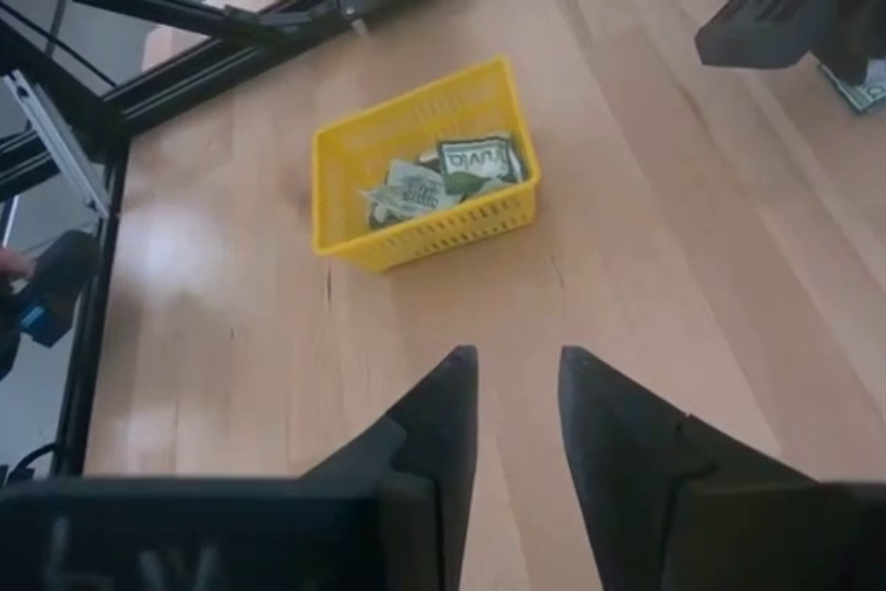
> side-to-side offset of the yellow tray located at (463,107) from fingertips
left 1.2 centimeters
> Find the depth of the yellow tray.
38.6 centimeters
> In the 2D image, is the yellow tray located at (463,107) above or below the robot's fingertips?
above
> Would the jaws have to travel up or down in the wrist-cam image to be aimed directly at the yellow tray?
up
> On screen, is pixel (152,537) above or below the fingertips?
below
